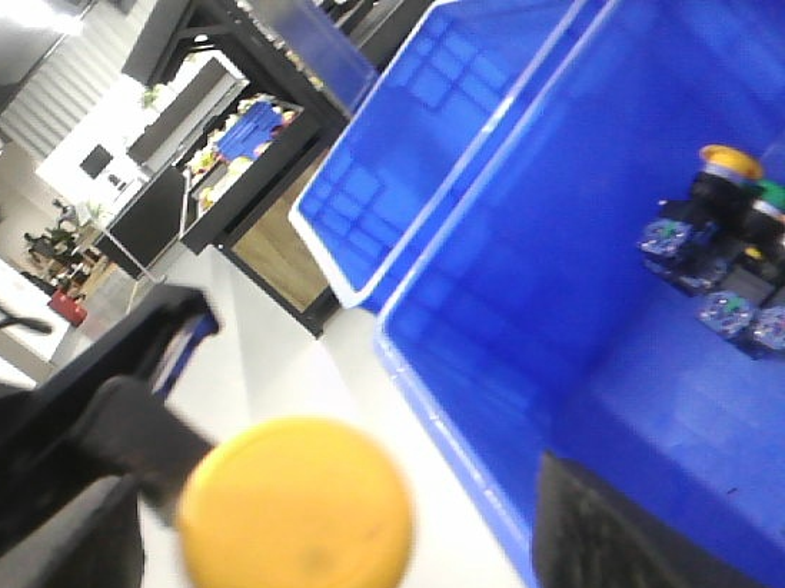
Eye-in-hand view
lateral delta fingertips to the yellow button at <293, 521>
left by 0.008 metres
